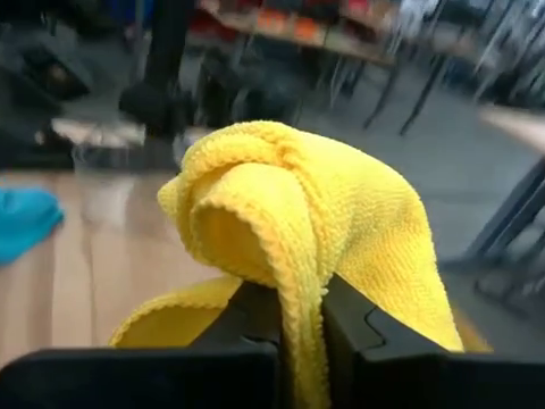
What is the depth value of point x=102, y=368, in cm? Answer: Roughly 3.4 centimetres
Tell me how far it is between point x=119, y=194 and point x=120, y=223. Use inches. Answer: Roughly 3.0 inches
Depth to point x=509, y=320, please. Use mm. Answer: Roughly 1870 millimetres
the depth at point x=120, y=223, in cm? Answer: Roughly 56.4 centimetres
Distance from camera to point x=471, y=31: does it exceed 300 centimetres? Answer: Yes
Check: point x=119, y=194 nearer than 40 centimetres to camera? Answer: No
